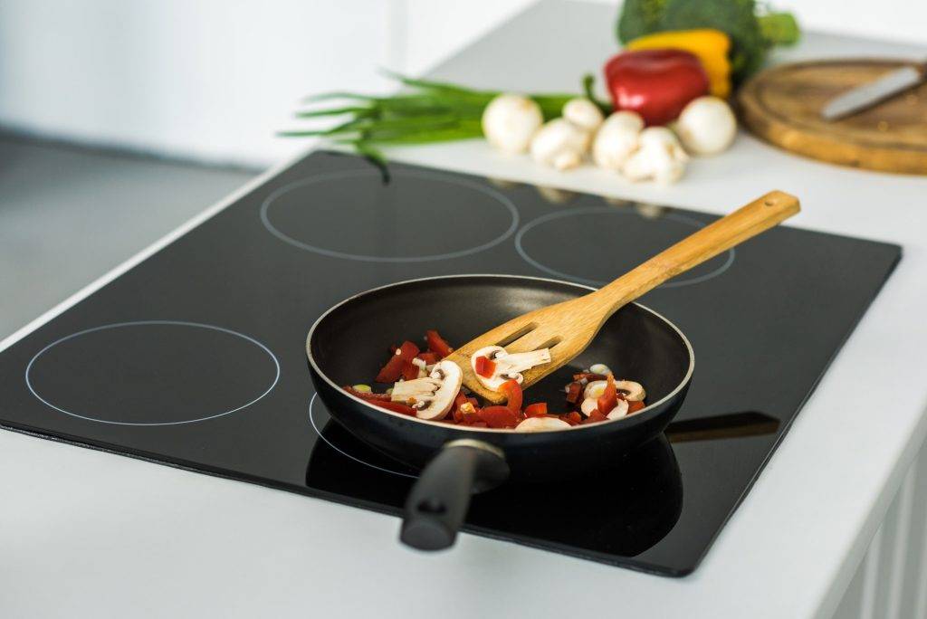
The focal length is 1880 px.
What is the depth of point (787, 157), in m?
1.649
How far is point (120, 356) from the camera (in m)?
1.226
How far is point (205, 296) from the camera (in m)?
1.320
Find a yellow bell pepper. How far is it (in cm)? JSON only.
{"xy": [701, 48], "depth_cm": 173.1}
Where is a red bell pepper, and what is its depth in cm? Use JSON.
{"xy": [655, 82], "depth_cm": 164.2}
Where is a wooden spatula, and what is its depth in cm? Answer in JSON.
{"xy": [616, 294], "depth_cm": 119.4}
